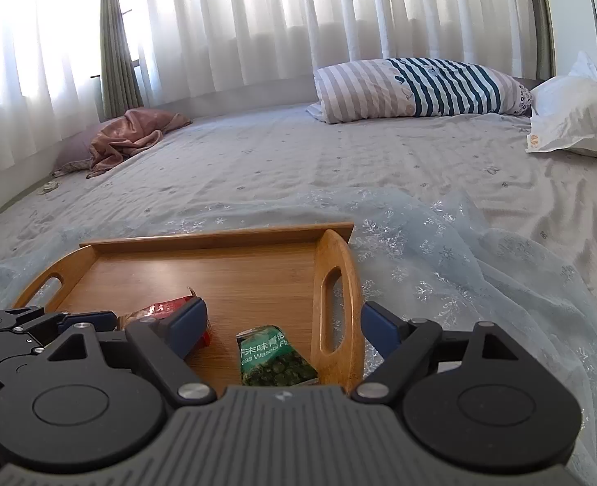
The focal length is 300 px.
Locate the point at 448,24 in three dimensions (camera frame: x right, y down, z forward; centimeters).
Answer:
(75.1, -104.7, 107.7)

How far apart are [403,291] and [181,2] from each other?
5.555 ft

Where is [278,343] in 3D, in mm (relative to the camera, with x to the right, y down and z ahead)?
(-12, 63, 185)

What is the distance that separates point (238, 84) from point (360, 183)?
120.9cm

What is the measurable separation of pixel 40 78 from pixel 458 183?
1.519 m

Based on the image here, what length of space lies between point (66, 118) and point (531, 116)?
200.2cm

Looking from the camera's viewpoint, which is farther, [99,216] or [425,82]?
[425,82]

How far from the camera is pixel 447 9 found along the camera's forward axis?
1037 mm

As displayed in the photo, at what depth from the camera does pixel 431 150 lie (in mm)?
610

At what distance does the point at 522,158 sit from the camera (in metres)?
0.527

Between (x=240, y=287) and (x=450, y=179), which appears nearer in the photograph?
(x=240, y=287)

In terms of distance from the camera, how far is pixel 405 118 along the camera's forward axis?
927mm

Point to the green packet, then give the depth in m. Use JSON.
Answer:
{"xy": [273, 357], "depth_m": 0.177}

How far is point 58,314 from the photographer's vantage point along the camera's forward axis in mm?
172

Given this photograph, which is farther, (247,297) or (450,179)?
(450,179)

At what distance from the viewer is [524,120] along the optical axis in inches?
31.68

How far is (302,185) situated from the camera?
49.3cm

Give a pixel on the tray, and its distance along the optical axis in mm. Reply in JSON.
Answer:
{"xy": [205, 238], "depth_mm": 340}

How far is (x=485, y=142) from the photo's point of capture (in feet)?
2.085
